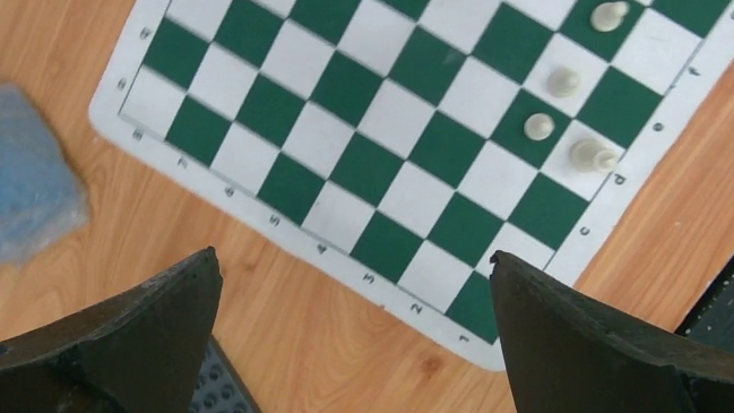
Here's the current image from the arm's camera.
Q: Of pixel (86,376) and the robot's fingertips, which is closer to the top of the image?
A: The robot's fingertips.
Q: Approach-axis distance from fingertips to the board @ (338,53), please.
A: 186mm.
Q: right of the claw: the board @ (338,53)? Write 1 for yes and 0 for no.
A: 0
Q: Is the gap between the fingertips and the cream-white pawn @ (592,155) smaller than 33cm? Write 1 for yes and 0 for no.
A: 1
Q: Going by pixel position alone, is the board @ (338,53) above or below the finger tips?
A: Above.
